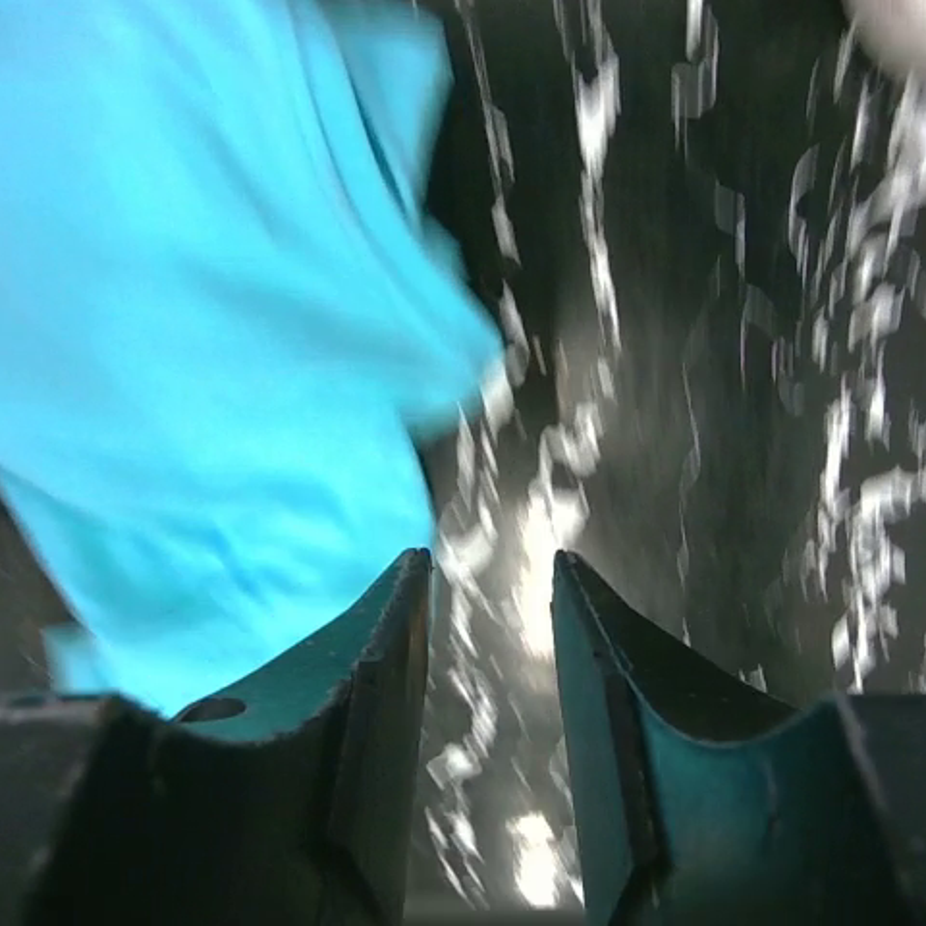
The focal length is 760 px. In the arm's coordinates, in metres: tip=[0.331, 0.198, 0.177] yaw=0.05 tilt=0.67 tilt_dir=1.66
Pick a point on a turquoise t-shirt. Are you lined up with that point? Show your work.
Turquoise t-shirt: pixel (166, 284)
Going straight down, the gripper lands at: (505, 436)
Gap right in the picture ≈ -0.113 m
Gap up in the picture ≈ 0.061 m
Picture right, in the arm's axes = (cos(yaw), sin(yaw)) = (cos(0.05), sin(0.05)) = (0.999, 0.050)
Picture up, in the arm's axes = (-sin(yaw), cos(yaw)) = (-0.050, 0.999)
Move = gap right · picture right + gap up · picture up = -0.113 · (0.999, 0.050) + 0.061 · (-0.050, 0.999) = (-0.116, 0.055) m
New position = tip + move = (0.331, 0.198) + (-0.116, 0.055) = (0.215, 0.253) m
Length of the move = √((-0.116)² + 0.055²) = 0.128 m
Lined up (within 0.02 m)? 0.128 ≥ 0.02, so no
